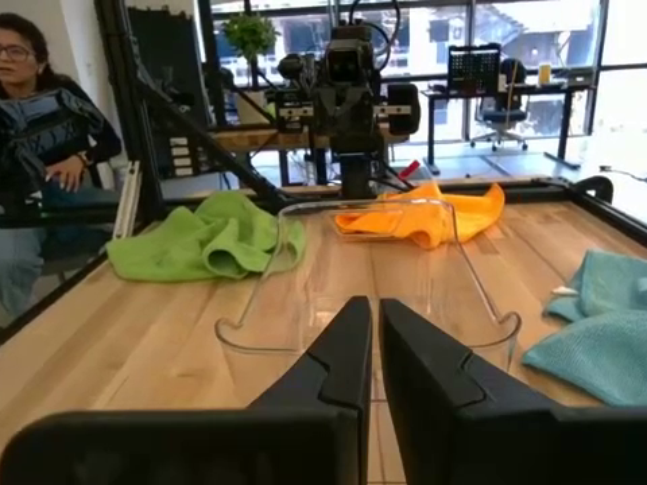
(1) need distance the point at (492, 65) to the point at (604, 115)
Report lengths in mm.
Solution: ~1244mm
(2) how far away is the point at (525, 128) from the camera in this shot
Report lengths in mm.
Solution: Roughly 4346mm.
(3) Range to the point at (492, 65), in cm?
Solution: It's 399.1cm away.
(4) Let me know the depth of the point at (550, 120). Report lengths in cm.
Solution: Estimated at 428.6cm.
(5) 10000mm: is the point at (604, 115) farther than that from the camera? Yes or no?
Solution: no
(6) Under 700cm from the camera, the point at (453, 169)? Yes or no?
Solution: yes
